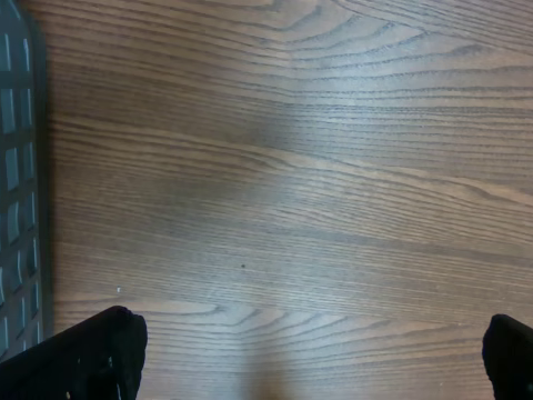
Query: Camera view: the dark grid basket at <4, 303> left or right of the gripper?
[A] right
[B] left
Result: B
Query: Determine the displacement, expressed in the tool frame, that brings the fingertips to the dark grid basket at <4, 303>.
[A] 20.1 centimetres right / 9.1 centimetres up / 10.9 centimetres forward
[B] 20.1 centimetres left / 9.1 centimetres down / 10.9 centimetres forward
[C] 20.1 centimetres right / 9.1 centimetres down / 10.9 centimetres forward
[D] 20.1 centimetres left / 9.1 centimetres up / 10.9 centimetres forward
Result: B
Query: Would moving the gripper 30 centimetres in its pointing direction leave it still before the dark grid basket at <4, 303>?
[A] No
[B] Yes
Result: A
